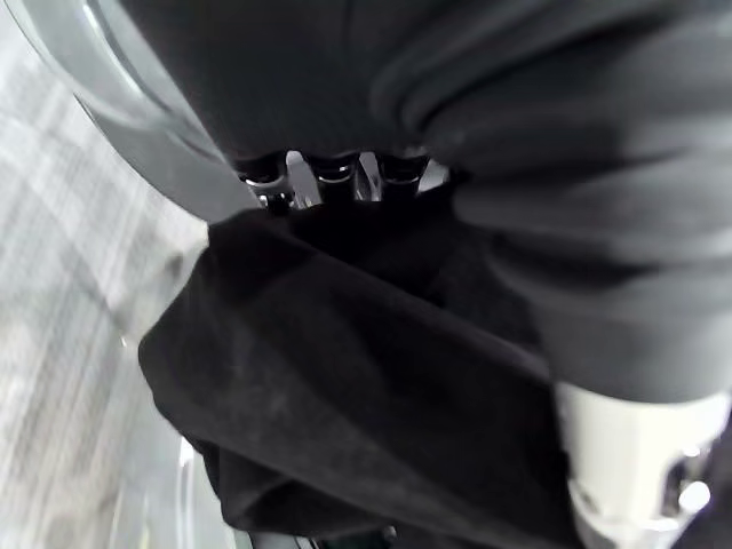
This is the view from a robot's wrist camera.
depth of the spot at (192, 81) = 7.4 cm.
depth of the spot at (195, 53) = 6.6 cm.
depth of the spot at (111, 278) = 57.9 cm.
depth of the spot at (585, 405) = 7.6 cm.
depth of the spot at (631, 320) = 6.0 cm.
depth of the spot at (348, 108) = 7.2 cm.
